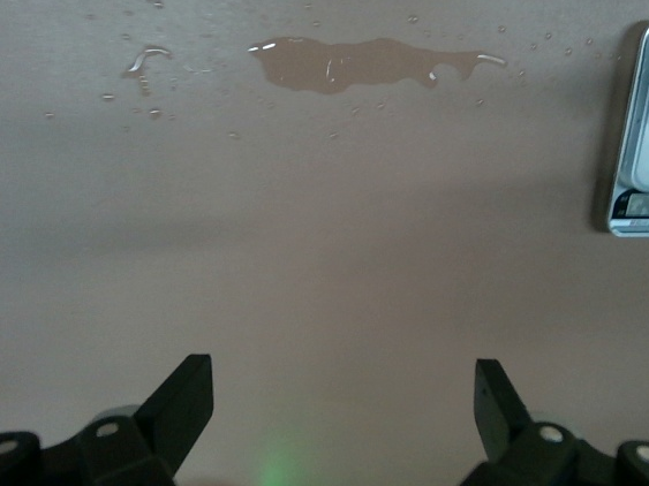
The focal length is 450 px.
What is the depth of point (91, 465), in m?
0.10
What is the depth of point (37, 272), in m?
0.46
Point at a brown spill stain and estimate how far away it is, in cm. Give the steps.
Position in the image: (297, 62)
Edges: (377, 83), (378, 39)
Size in the image = √((378 - 377)² + (83 - 39)²) = 44 px
Actual size ≈ 3.7 cm
Depth = focal length × actual size / size in the image = 450 × 3.7 / 44 = 37.8 cm
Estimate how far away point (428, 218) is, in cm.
45.4
